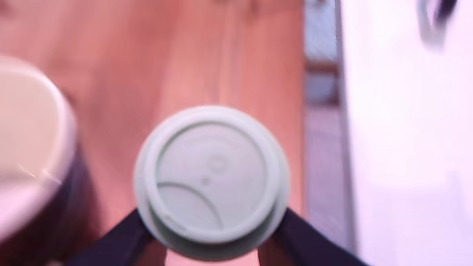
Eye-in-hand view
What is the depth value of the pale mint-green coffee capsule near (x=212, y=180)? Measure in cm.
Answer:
10 cm
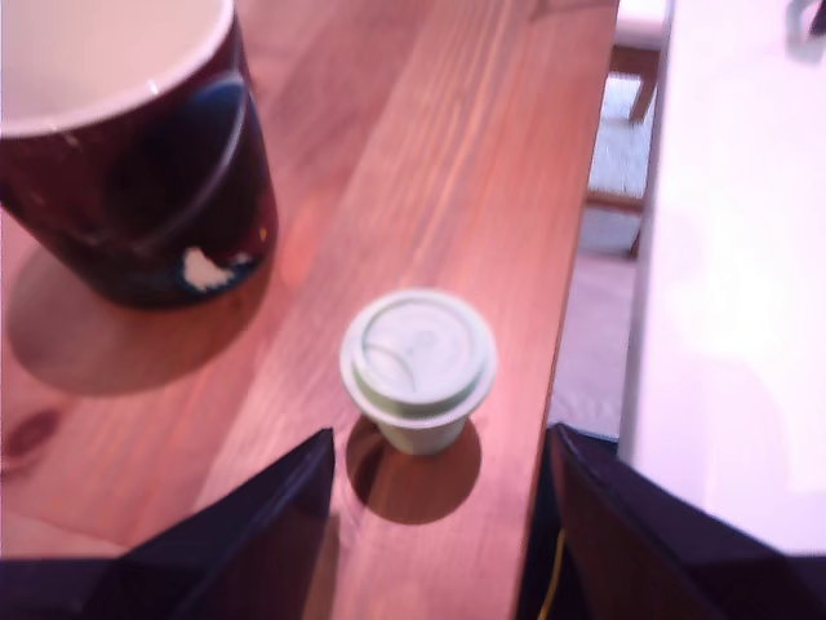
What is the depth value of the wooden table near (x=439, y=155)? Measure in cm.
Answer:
23 cm
